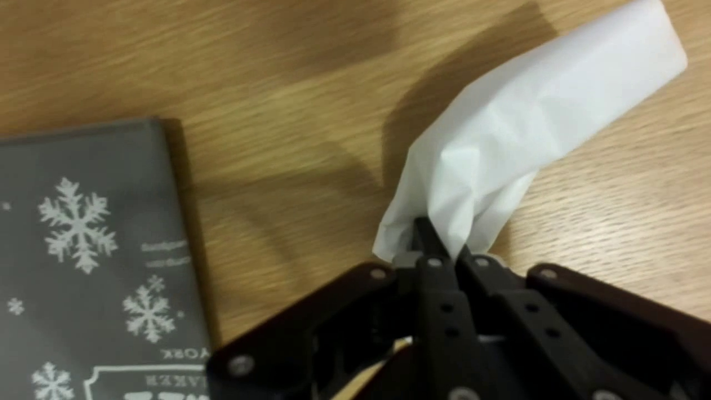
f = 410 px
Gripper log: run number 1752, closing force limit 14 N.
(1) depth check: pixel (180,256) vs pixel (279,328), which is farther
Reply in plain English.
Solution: Pixel (180,256) is deeper.
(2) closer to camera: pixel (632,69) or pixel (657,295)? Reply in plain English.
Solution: The nearer one is pixel (632,69).
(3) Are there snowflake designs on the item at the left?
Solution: Yes, several snowflakes.
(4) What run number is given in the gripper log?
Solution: The run number is 1752.
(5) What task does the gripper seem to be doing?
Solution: It seems to be picking up or moving a white tissue above a wooden surface.
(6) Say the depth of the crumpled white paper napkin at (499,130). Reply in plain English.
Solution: 13.0 cm from the camera.
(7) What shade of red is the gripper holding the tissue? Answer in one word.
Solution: Black
